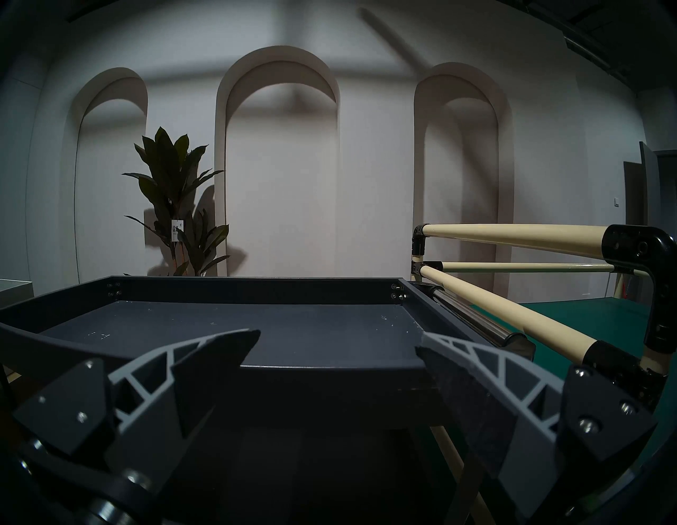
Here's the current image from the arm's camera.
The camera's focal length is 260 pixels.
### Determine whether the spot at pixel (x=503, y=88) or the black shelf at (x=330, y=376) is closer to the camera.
the black shelf at (x=330, y=376)

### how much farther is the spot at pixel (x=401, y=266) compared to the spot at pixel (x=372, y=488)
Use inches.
56.7 inches

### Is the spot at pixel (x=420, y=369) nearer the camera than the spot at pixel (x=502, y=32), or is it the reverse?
the spot at pixel (x=420, y=369)

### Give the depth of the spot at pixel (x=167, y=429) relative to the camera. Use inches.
2.4 inches

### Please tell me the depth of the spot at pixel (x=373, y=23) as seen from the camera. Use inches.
61.1 inches

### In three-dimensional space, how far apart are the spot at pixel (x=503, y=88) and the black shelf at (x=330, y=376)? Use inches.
96.3 inches

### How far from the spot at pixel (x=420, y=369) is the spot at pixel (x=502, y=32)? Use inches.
108.1 inches

